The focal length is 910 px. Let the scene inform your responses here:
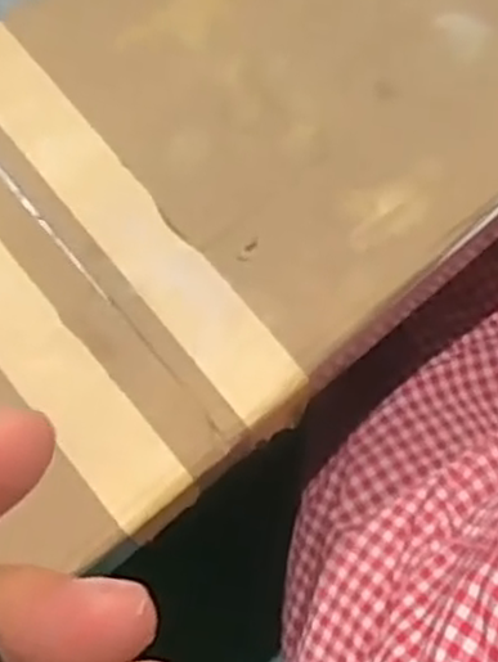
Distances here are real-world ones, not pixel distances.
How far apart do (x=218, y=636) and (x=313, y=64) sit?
686 millimetres

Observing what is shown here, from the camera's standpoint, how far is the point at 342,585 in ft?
1.507

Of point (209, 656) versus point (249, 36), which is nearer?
point (249, 36)

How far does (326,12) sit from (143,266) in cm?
16.3

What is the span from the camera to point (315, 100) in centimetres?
43.6

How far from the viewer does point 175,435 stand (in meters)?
0.387

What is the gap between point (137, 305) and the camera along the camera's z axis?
1.335 ft

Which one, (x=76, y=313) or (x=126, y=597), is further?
(x=76, y=313)

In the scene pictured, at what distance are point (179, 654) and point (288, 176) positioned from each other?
2.223ft

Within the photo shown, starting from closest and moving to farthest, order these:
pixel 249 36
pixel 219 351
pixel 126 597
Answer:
pixel 126 597 → pixel 219 351 → pixel 249 36

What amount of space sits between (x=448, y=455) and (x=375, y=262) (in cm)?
13.7

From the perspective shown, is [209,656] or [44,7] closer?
[44,7]

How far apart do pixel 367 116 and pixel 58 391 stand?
193 mm

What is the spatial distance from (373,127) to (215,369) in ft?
0.462

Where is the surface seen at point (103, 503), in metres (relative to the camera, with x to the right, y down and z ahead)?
(-0.058, 0.070, 0.381)

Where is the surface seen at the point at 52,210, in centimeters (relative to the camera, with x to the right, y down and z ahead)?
(-9.1, -5.7, 42.6)

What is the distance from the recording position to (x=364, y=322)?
0.401 m

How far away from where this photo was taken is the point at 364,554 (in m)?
0.458

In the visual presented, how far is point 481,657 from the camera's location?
0.356 m

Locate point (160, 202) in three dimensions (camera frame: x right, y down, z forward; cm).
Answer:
(-4.1, -6.0, 42.3)

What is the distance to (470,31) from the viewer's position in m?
0.444

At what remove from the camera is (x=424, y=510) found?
465mm

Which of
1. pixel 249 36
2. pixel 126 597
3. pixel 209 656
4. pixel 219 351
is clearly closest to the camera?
pixel 126 597
